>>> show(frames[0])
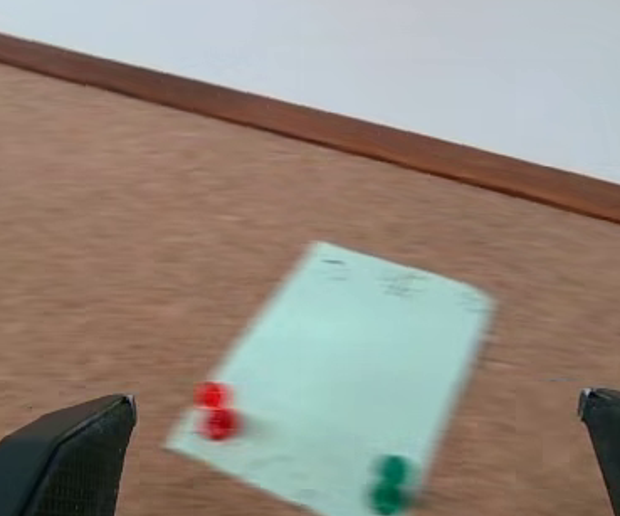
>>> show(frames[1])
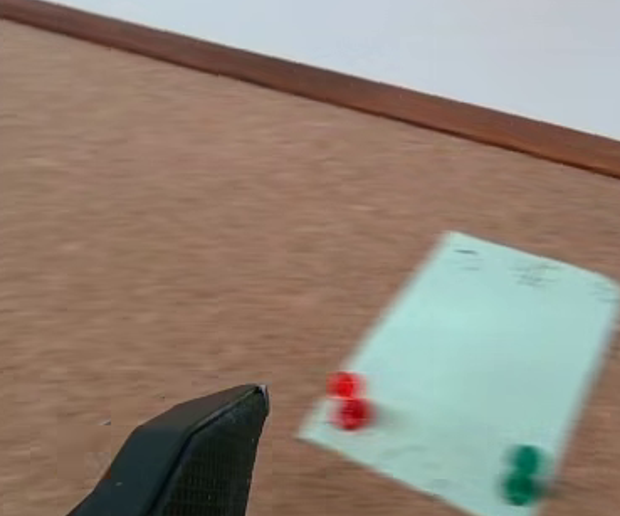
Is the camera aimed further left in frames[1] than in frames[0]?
yes
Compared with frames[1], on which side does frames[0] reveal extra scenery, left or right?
right
